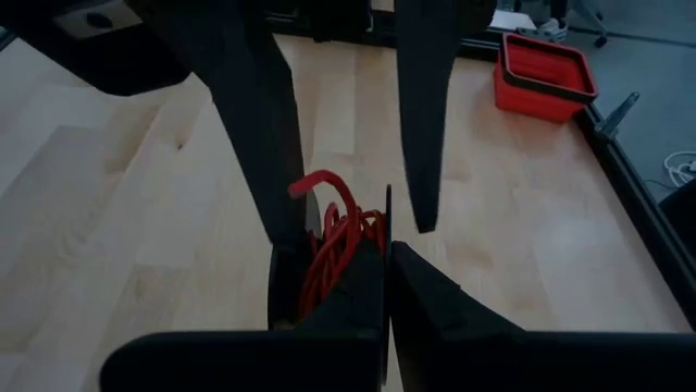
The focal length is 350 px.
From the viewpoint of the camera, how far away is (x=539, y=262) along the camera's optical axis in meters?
0.320

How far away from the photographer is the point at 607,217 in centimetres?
36.5

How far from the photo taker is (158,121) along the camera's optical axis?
1.204 feet

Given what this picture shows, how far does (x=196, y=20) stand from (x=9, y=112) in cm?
40.9

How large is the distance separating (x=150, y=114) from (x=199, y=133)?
0.196 feet

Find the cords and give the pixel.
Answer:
(338, 240)

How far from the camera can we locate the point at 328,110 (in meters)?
0.412

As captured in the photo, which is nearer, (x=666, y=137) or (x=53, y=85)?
(x=53, y=85)

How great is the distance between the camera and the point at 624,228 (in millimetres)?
359

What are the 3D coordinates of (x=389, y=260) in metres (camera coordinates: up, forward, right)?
(-0.016, 0.088, 0.010)

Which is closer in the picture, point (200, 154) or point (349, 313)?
point (349, 313)

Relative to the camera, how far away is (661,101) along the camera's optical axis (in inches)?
80.01

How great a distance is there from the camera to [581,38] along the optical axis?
2.394m

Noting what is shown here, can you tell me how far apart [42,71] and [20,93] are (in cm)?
4.0

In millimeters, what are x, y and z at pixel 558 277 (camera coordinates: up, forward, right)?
(-71, 314, 186)

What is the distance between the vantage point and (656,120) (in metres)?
1.907

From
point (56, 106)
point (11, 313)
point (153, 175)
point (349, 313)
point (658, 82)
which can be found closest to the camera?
point (349, 313)

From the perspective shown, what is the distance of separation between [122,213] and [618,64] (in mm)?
2858
